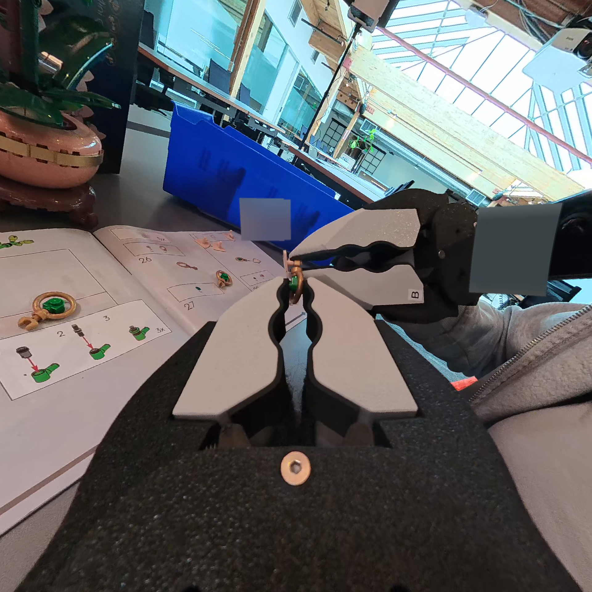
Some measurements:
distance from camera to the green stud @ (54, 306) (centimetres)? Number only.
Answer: 15
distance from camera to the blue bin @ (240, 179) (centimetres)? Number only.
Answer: 33
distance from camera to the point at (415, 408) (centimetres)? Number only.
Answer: 6
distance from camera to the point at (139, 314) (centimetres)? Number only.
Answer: 18
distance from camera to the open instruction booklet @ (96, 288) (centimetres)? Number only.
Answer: 18
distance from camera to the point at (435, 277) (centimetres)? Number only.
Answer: 17
